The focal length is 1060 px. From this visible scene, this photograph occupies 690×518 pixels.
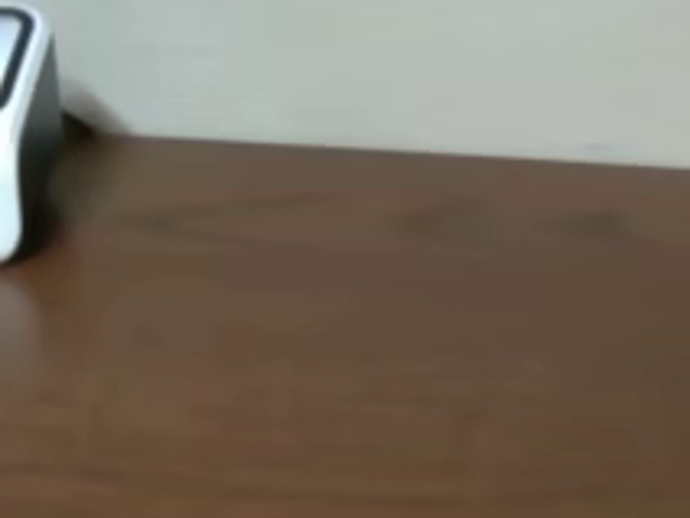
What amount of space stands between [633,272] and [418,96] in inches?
6.67

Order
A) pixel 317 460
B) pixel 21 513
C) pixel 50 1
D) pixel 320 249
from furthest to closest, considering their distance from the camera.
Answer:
1. pixel 50 1
2. pixel 320 249
3. pixel 317 460
4. pixel 21 513

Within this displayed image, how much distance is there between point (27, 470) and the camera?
0.365 m

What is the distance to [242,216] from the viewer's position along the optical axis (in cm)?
53.7

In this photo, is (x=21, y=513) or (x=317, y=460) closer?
(x=21, y=513)

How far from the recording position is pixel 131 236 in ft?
1.696

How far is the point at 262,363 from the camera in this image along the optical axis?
1.391 ft

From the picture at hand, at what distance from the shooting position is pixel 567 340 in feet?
1.449

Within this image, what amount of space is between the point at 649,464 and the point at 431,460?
7.9 cm

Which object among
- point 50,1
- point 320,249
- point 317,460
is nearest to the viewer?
point 317,460

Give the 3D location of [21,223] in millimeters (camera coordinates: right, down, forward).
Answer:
(-141, -15, 475)

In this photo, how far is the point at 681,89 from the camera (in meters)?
0.584

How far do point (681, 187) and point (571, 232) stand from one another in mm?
97

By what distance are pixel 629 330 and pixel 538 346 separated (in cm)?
4.5

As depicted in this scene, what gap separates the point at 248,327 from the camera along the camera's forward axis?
17.55 inches

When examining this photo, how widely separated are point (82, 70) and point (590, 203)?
289 mm

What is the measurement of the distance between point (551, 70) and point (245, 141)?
0.178 meters

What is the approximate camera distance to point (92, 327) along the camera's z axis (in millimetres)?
444

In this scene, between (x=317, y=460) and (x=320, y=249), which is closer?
(x=317, y=460)

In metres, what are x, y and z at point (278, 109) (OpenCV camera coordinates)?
(-0.036, -0.084, 0.606)

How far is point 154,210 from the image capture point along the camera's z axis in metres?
0.538

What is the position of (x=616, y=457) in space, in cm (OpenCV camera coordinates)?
(9.9, 7.2, 37.4)
